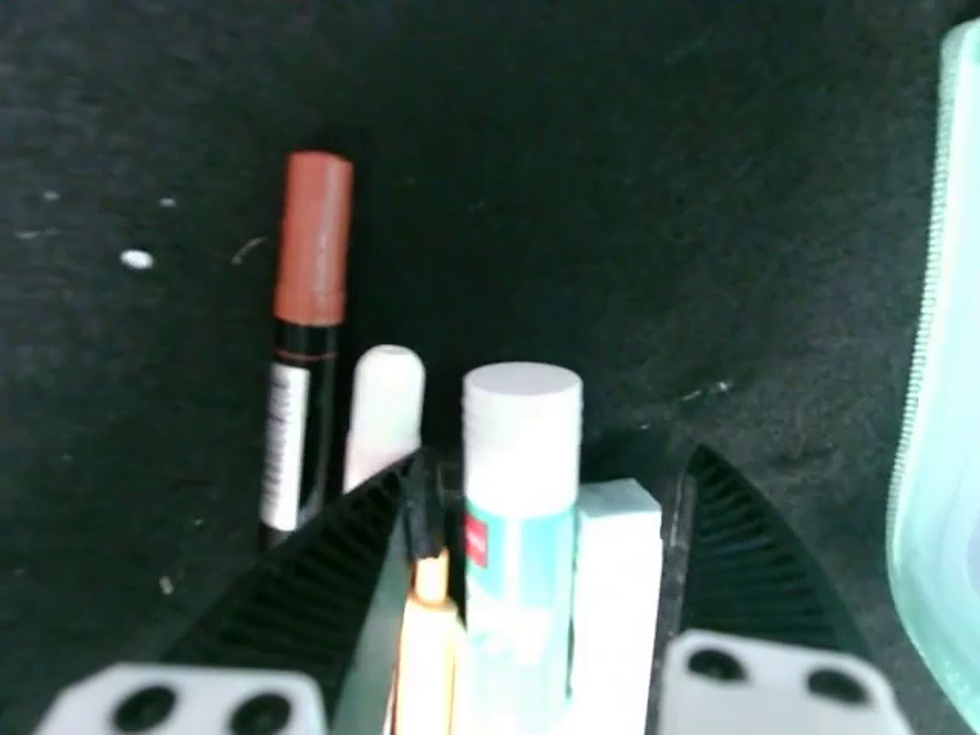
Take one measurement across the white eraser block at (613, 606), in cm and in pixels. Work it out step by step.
Actual size ≈ 1.9 cm
Edges: (573, 605), (657, 609)
Size in pixels = √((657 - 573)² + (609 - 605)²) = 84 px
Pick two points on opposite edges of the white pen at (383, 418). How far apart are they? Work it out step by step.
Actual size ≈ 1.3 cm
Edges: (351, 416), (421, 422)
Size in pixels = √((421 - 351)² + (422 - 416)²) = 70 px
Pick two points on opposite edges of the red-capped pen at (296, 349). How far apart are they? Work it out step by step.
Actual size ≈ 1.1 cm
Edges: (274, 348), (336, 352)
Size in pixels = √((336 - 274)² + (352 - 348)²) = 62 px
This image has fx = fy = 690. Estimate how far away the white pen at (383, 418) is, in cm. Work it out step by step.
Distance from the camera = focal length · actual size / size in pixels = 690 · 1.3 / 70 = 12.8 cm
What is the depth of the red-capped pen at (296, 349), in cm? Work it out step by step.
Distance from the camera = focal length · actual size / size in pixels = 690 · 1.1 / 62 = 12.2 cm
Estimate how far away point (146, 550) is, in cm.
12.8
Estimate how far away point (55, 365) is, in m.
0.118
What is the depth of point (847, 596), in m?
0.175
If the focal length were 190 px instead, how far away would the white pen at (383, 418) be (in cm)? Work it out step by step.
Distance from the camera = focal length · actual size / size in pixels = 190 · 1.3 / 70 = 3.5 cm
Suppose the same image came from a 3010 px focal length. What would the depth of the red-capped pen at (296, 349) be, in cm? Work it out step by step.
Distance from the camera = focal length · actual size / size in pixels = 3010 · 1.1 / 62 = 53.4 cm
